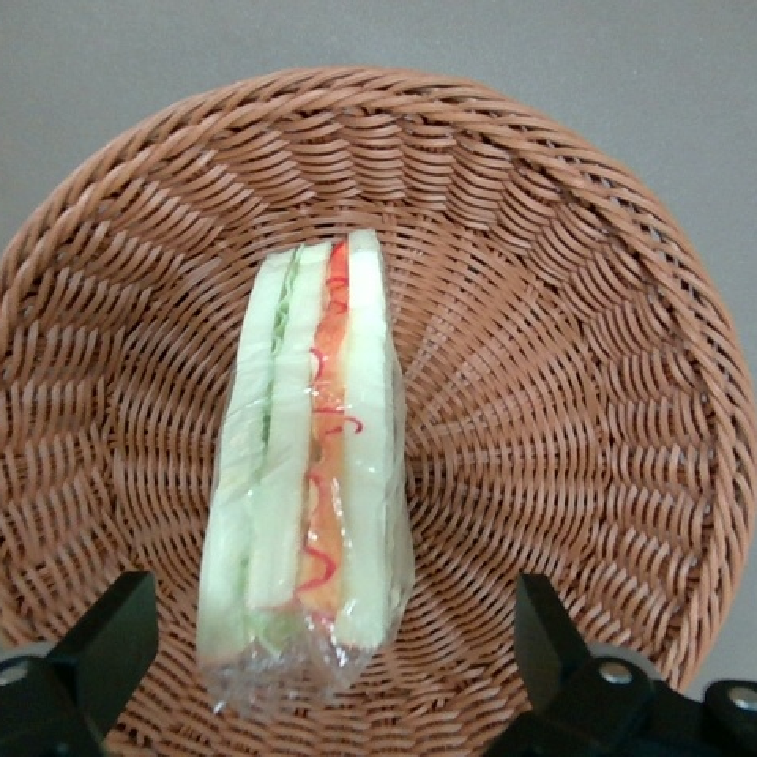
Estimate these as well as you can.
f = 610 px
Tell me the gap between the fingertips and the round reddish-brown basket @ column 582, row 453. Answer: 13.7 cm
